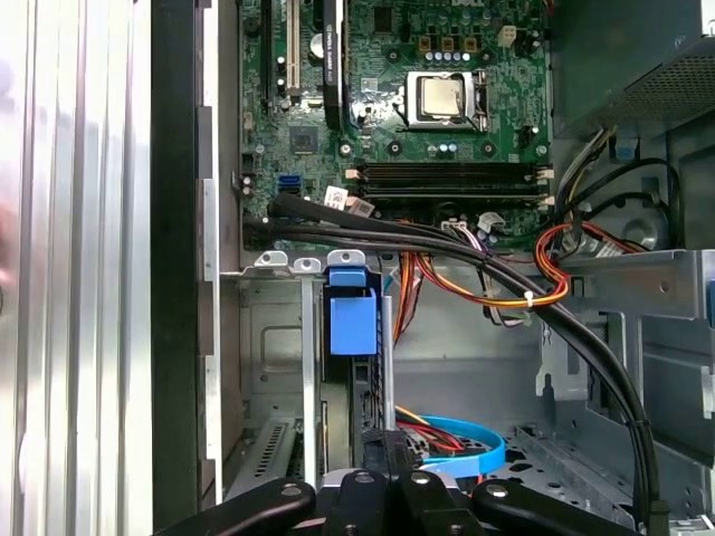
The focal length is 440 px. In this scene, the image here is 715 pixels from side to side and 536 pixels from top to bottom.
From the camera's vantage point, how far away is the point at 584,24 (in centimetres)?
31.4

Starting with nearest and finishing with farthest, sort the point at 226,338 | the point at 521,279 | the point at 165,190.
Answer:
the point at 165,190
the point at 521,279
the point at 226,338

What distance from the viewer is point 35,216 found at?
0.351m

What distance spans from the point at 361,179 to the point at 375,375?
6.76 inches

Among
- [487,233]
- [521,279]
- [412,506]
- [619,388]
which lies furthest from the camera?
[487,233]

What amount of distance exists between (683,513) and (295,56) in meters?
0.372

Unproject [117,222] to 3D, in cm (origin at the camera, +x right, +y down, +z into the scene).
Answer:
(-19.3, -4.1, 35.3)

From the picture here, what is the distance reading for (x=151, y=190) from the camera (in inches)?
7.17

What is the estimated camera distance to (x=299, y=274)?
20.3 cm

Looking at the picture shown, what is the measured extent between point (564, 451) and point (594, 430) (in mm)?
34

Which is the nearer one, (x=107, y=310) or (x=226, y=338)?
(x=226, y=338)

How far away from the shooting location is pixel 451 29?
13.80 inches

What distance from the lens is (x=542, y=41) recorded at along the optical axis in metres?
0.356

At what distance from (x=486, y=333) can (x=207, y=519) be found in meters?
0.303

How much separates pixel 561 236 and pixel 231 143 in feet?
0.827

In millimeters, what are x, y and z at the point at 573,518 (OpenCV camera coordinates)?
(47, 54, 96)

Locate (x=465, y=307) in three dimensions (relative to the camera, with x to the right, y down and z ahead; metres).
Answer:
(0.088, 0.028, 0.363)

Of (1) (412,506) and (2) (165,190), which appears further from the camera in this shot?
(2) (165,190)

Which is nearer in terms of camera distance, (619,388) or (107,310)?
(619,388)

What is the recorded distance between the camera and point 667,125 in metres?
0.336

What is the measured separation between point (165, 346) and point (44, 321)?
0.239 metres

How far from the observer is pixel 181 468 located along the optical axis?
0.180m

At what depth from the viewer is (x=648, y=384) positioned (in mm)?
251
